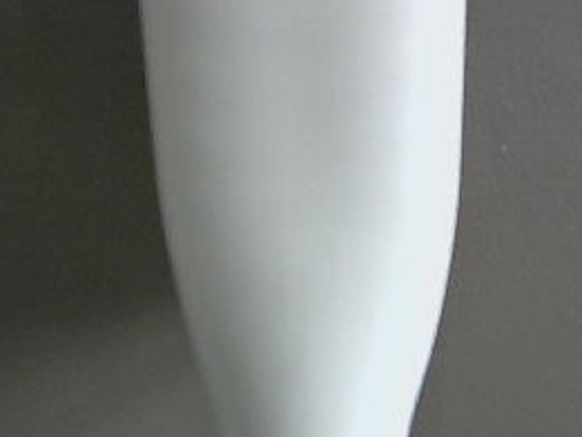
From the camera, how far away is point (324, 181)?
0.13 metres

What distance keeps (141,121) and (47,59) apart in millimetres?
20

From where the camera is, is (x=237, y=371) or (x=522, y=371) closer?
(x=237, y=371)

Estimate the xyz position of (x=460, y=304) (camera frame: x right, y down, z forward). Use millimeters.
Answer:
(33, 17, 201)

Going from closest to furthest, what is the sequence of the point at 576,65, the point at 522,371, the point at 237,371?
1. the point at 237,371
2. the point at 576,65
3. the point at 522,371

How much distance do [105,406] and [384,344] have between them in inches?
3.81

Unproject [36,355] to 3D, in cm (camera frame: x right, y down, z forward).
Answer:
(-5.0, 2.7, 21.1)

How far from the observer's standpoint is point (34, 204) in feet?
0.66

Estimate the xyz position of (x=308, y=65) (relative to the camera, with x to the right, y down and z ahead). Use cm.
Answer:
(0.2, -1.8, 12.2)

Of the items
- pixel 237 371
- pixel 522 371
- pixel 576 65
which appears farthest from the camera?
pixel 522 371

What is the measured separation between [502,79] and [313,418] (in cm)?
8.0

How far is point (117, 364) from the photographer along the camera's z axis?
211 mm

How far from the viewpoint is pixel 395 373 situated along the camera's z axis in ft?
0.45

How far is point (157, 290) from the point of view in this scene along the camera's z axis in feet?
0.67

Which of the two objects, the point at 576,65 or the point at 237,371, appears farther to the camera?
the point at 576,65

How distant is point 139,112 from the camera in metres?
0.19

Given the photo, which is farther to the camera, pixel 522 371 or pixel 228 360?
pixel 522 371

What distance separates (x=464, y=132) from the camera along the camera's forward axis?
18.9cm

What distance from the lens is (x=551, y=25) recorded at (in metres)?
0.18

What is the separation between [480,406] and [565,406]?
0.02m

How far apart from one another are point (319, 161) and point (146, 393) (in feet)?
0.33

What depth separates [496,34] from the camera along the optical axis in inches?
7.15

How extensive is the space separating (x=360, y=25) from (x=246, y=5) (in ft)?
0.04
